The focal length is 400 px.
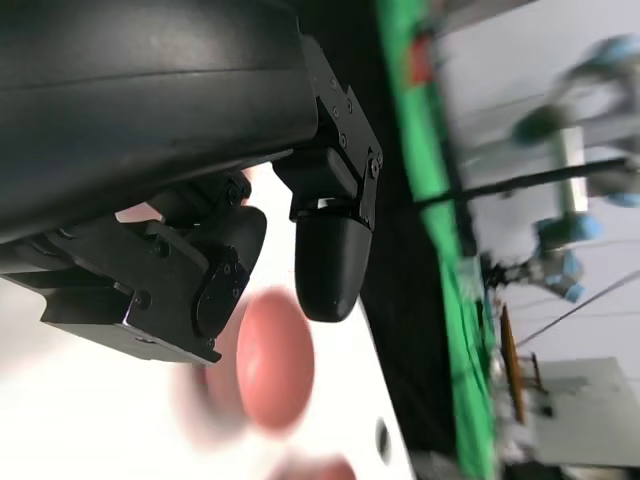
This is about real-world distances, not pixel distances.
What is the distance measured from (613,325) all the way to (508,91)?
3.517ft

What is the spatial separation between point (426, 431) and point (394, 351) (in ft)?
0.850

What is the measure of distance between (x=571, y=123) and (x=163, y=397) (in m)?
1.728

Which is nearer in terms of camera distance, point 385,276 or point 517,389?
point 385,276

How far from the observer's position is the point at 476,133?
1.694 meters

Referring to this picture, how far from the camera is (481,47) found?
160.5 centimetres

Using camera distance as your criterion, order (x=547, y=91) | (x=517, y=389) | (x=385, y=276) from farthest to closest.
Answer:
(x=547, y=91), (x=517, y=389), (x=385, y=276)

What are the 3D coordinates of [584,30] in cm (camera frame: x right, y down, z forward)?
(98.5, -79.8, 149.2)

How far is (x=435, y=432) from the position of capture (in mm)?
1078

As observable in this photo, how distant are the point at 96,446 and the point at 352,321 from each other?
1.422 ft

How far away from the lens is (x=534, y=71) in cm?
157.2

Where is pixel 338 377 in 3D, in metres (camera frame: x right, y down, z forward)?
(0.018, 0.192, 0.553)

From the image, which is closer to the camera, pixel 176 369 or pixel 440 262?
pixel 176 369

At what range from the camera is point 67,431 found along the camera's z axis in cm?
22.2

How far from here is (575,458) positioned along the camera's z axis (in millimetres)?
1289

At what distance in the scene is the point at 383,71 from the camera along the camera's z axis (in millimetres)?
827

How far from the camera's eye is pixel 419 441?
3.635 feet

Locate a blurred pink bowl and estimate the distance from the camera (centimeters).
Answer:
(272, 360), 38.1 centimeters
